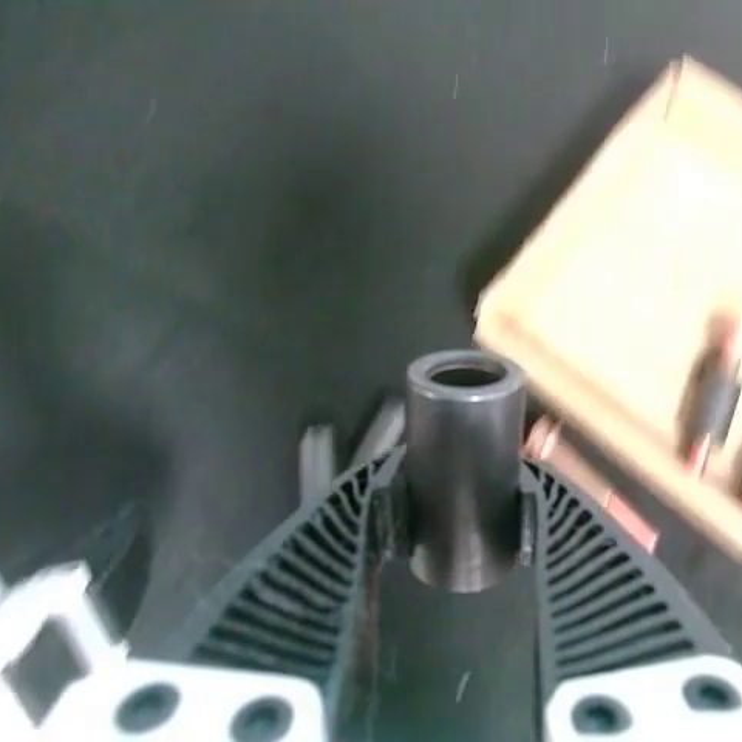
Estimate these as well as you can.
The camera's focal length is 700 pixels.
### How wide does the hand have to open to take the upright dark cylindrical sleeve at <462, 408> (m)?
0.021 m.

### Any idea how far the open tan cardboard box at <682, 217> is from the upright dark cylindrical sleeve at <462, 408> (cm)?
26.9 cm.

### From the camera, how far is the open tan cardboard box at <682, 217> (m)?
0.348 m.

